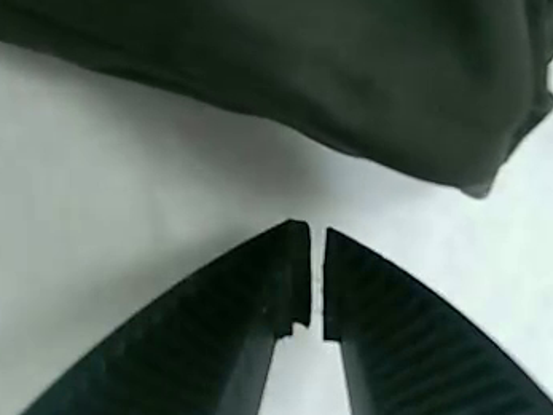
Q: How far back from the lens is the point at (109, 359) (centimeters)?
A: around 9.8 cm
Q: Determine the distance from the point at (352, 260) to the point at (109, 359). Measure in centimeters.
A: around 4.2 cm
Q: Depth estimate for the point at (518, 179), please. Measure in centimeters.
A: around 13.2 cm
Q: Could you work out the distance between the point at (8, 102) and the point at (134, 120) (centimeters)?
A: around 2.2 cm
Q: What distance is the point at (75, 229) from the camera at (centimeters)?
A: around 13.3 cm
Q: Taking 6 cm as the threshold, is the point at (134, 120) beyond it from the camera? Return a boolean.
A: true
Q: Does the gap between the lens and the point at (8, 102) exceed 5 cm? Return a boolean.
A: true
